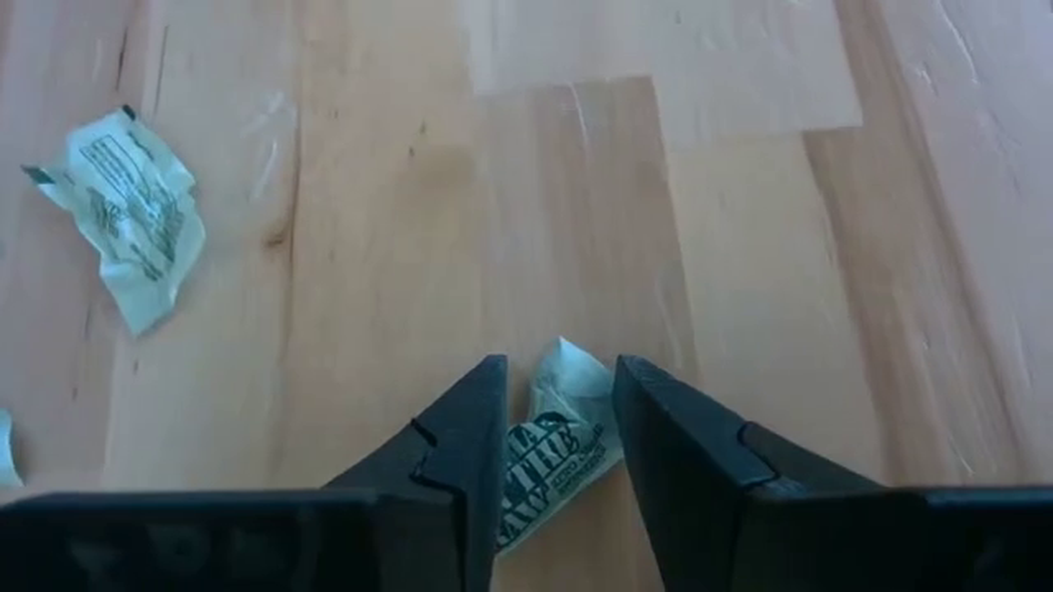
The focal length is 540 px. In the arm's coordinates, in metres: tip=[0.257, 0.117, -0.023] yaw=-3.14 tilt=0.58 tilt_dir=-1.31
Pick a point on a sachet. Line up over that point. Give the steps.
Sachet: at (565, 362)
Where the gripper would land: (574, 383)
Error right in the picture ~ -0.001 m
Error up in the picture ~ 0.004 m
Picture right, in the arm's axes = (cos(yaw), sin(yaw)) = (cos(-3.14), sin(-3.14)) = (-1.000, -0.002)
Picture up, in the arm's axes = (-sin(yaw), cos(yaw)) = (0.002, -1.000)
Move = error right * picture right + error up * picture up = -0.001 * (-1.000, -0.002) + 0.004 * (0.002, -1.000) = (0.001, -0.004) m
Target = tip + move = (0.257, 0.117) + (0.001, -0.004) = (0.258, 0.113) m
Length of the move = sqrt(0.001**2 + (-0.004)**2) = 0.004 m
Lined up to begin with (within 0.02 m)? 0.004 < 0.02, so yes
